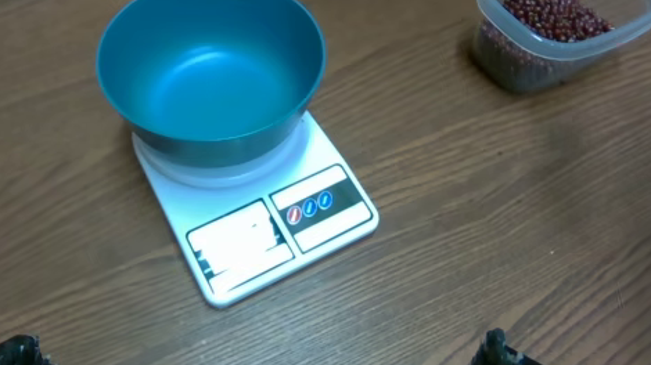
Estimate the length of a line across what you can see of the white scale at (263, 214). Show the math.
Real size ≈ 15.0 cm
Edges: (170, 225), (331, 145)
Size in the image = √((331 − 170)² + (225 − 145)²) = 180 px
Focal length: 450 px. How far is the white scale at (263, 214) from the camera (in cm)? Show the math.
Depth = focal length × real size / size in the image = 450 × 15.0 / 180 = 37.5 cm
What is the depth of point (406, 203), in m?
0.385
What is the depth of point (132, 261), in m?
0.358
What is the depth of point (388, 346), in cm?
32.7
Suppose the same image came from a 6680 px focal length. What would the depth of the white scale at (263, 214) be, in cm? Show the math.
Depth = focal length × real size / size in the image = 6680 × 15.0 / 180 = 556.7 cm
